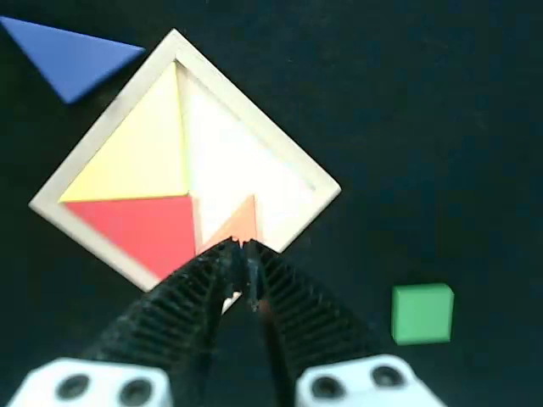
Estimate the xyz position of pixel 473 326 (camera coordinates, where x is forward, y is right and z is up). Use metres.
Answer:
(0.261, 0.140, -0.087)

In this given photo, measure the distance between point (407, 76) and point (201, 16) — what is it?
11.8 cm

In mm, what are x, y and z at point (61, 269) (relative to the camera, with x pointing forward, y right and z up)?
(225, -119, -42)

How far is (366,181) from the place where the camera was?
9.07 inches

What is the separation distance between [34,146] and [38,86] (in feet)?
0.104

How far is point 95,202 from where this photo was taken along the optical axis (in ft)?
0.706

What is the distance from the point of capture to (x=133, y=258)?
0.223m

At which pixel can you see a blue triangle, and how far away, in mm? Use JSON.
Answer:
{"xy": [73, 55], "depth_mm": 197}

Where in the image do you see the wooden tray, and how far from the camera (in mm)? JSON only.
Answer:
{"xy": [103, 119], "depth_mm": 207}

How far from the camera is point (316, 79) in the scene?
0.214 m

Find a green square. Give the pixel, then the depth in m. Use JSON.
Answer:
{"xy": [423, 311], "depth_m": 0.244}

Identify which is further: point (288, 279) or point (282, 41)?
point (282, 41)

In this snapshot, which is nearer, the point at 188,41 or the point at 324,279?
the point at 188,41

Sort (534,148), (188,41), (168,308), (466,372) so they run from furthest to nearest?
(466,372)
(534,148)
(188,41)
(168,308)

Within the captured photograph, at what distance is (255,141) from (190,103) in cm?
4.1

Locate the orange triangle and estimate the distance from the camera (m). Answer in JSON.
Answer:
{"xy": [236, 224], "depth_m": 0.227}

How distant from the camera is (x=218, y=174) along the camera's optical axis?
0.719ft

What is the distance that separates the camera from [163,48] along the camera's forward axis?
0.664 ft

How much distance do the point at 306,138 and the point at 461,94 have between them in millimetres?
93

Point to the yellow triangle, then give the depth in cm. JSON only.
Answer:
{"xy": [137, 153], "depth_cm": 21.2}

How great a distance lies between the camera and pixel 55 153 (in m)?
0.210

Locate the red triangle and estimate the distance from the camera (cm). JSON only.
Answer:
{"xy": [137, 229], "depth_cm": 22.0}

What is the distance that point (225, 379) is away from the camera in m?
0.252
